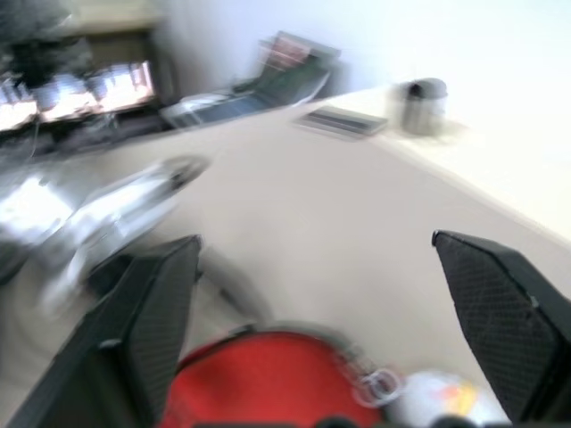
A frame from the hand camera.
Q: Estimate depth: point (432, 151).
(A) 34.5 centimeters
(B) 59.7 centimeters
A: (B)
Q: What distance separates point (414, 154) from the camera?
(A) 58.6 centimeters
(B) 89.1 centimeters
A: (A)
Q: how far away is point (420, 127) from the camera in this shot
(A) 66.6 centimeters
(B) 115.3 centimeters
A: (A)
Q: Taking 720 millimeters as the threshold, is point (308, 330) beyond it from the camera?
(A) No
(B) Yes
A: (A)
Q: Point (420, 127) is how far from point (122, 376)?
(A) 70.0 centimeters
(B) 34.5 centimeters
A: (A)
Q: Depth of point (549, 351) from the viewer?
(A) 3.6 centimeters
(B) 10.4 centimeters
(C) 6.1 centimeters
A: (C)
